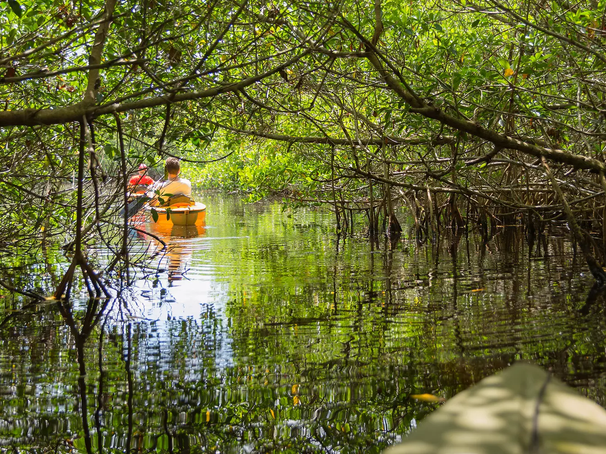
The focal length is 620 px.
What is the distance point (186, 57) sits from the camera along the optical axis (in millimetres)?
4674

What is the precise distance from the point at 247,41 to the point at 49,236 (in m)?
2.23

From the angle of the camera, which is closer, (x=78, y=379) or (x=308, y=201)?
(x=78, y=379)

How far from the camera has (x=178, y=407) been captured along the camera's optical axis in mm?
2383

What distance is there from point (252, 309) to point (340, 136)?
4510 millimetres

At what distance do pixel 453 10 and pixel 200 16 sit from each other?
251 centimetres

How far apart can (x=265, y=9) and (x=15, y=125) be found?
2.14m

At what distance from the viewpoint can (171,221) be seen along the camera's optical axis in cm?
1238

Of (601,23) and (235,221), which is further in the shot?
(235,221)

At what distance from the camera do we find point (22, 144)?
4397mm

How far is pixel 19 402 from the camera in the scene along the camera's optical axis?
244 centimetres

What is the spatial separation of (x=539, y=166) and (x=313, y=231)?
6039 mm

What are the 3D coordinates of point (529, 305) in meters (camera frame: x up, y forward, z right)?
(-0.51, 4.07, 1.47)

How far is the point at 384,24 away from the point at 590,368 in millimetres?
3364

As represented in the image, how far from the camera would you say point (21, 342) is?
3.44 metres

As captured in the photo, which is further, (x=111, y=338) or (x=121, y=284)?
(x=121, y=284)

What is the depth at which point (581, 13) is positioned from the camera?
4.40 m

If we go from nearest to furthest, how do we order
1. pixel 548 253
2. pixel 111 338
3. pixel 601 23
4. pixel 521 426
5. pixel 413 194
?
pixel 521 426 → pixel 111 338 → pixel 601 23 → pixel 548 253 → pixel 413 194

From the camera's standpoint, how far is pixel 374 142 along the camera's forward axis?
7.17m

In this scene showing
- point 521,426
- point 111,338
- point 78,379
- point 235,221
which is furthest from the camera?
point 235,221

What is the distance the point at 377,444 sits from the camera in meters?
2.06

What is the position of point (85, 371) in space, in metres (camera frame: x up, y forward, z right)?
(-0.67, 2.87, -1.01)

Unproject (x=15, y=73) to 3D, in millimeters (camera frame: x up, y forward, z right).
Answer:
(875, 3517, -1634)
